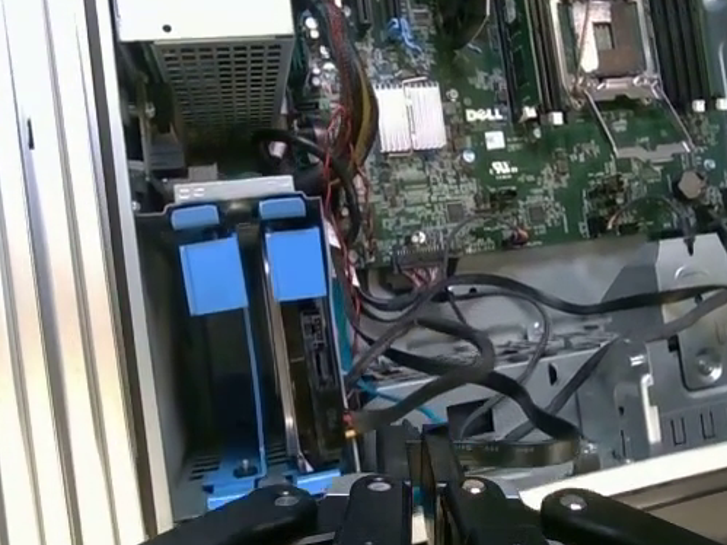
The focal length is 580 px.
(1) What's the depth of the perforated grey metal cage seen at [214, 83] in this frame, in metres? Tell me briefly.
Solution: 0.248m from the camera.
(2) What distance separates the disk seen at [312, 356] from the camera, in metres? Tell me briefly.
Solution: Estimated at 0.221m.
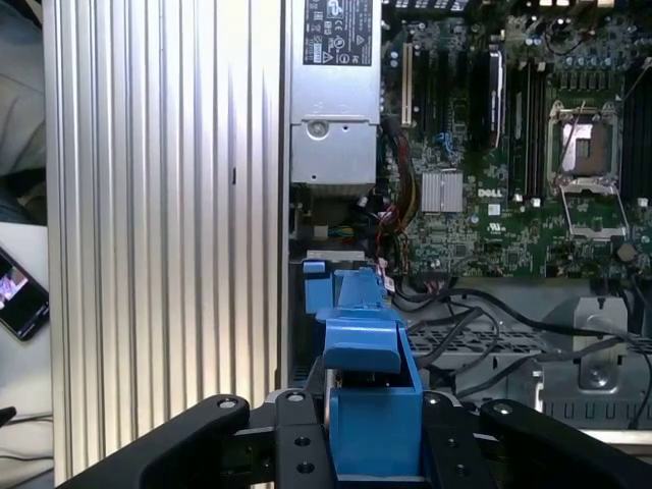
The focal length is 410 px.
(3) What's the depth of the phone seen at [20, 295] in this frame, in metres? Tell me briefly.
Solution: 0.558m from the camera.
(4) What distance separates the blue carrier seen at [367, 402] from the camera, in metres? Tell me briefly.
Solution: Estimated at 0.101m.
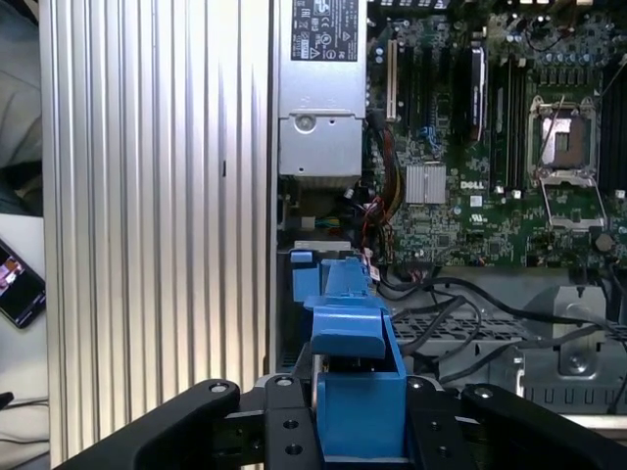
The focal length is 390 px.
(5) What's the depth of the blue carrier seen at [359, 392] in this frame, in metres? Tell me briefly.
Solution: 0.101m from the camera.
(6) What distance separates point [346, 156] from the camera, in metres? Tell me briefly.
Solution: Estimated at 0.294m.
